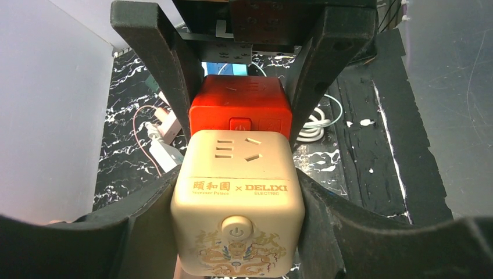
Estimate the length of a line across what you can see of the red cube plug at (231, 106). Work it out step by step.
True span ≈ 5.5 cm
Opposite edges: (191, 105), (290, 108)
Span in the image = √((290 − 191)² + (108 − 105)²) = 99 px
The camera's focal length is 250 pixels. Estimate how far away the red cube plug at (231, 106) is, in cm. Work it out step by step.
Distance from the camera = focal length × true span ÷ span in the image = 250 × 5.5 ÷ 99 = 13.9 cm
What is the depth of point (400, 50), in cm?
47.0
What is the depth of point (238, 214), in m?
0.100
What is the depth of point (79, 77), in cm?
80.1
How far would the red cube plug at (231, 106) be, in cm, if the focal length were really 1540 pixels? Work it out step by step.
Distance from the camera = focal length × true span ÷ span in the image = 1540 × 5.5 ÷ 99 = 85.6 cm
